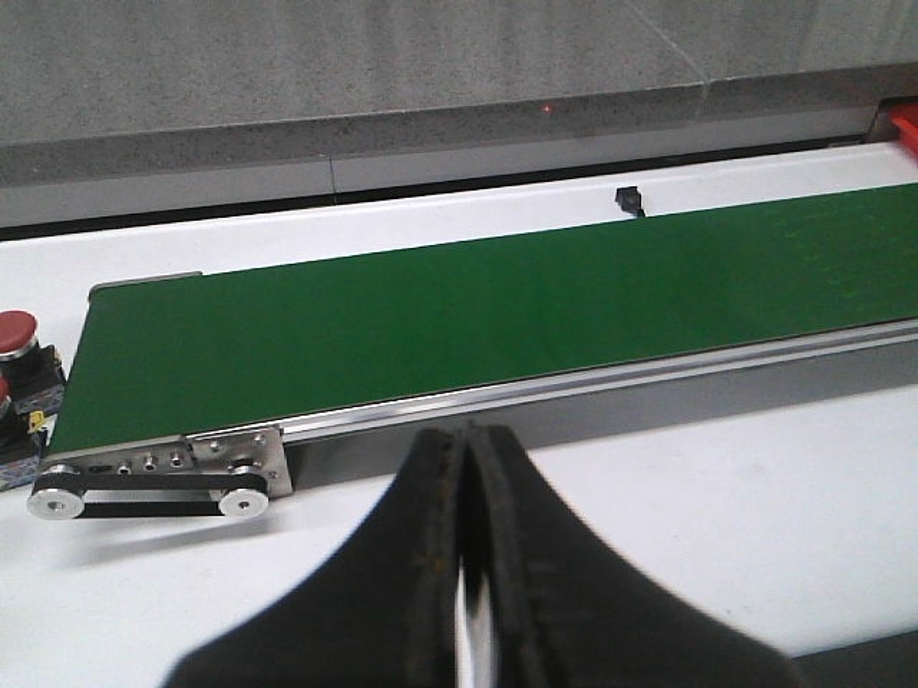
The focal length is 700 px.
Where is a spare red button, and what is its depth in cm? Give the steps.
Pixel: (15, 334)
Opposite edges: (19, 310), (19, 356)
Apparent size = 356 - 310 = 46 px
Physical size: about 3.2 cm
Depth = focal length * physical size / apparent size = 700 * 3.2 / 46 = 48.7 cm
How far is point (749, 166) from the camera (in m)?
0.744
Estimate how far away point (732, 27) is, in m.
0.786
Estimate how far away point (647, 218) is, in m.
0.554
